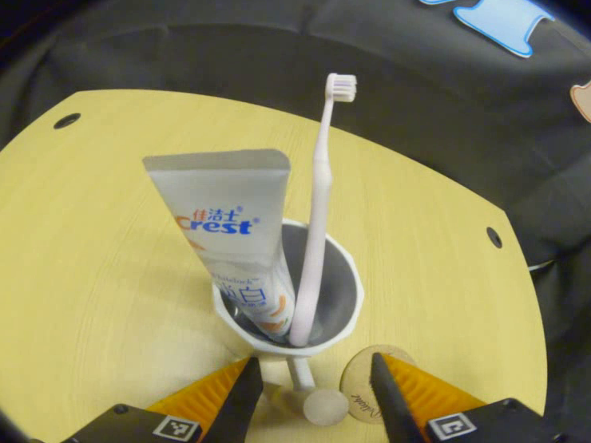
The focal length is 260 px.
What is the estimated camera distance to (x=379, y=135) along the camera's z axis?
46.8 cm

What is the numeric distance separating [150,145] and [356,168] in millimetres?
319

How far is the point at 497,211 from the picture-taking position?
497 mm

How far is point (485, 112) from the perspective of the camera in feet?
1.12

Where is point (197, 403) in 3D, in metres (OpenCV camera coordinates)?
(-0.045, 0.084, 0.076)

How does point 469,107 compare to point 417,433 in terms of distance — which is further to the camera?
point 469,107

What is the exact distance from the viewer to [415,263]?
0.31m

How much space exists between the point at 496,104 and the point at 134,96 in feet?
2.25

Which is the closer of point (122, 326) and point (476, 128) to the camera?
point (122, 326)

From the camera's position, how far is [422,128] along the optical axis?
0.43 meters

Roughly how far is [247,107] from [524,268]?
2.356 ft

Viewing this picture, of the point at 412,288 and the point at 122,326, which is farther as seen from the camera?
the point at 412,288

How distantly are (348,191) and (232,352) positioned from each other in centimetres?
27.9

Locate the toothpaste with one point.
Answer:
(234, 231)

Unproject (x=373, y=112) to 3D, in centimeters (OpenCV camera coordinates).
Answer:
(13.9, -23.8, 42.8)

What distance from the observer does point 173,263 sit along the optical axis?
0.22 meters

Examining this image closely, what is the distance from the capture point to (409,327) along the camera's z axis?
0.827ft

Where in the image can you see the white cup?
(343, 294)

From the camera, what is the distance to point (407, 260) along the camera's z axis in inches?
12.18

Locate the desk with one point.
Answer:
(70, 278)
